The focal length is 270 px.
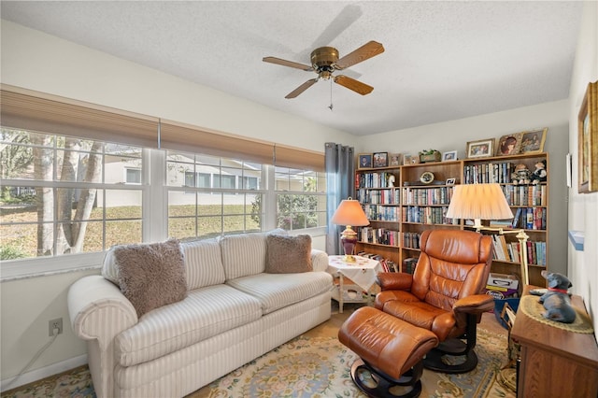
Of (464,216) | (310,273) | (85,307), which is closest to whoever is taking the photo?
(85,307)

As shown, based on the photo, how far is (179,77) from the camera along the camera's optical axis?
2.57 meters

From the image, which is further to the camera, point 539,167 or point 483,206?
point 539,167

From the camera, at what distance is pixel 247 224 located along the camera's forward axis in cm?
333

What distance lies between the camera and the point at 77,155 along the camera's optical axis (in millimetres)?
2170

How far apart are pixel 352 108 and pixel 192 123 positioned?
1.91m

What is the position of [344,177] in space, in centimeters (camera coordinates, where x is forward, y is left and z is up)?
(427, -73, 35)

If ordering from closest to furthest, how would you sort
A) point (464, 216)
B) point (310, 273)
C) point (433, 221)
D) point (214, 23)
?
point (214, 23) → point (464, 216) → point (310, 273) → point (433, 221)

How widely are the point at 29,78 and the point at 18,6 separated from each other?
445 millimetres

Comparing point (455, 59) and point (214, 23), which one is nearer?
point (214, 23)

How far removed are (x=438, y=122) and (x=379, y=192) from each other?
4.32ft

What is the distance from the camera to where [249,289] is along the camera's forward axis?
2305 millimetres

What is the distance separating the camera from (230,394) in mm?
1749

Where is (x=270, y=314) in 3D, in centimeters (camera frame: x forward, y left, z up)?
(220, 24, -95)

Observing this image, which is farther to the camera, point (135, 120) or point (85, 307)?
point (135, 120)

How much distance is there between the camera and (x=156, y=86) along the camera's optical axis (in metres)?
2.45

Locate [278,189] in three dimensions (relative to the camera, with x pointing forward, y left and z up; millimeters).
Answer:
(3672, 277, 135)

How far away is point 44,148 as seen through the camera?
203 cm

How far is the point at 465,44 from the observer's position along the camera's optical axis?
197cm

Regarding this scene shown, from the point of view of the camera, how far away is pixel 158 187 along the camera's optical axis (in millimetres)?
2551

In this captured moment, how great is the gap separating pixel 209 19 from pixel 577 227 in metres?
3.02

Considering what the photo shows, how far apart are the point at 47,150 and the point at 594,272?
3456 mm

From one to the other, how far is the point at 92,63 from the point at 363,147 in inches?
151
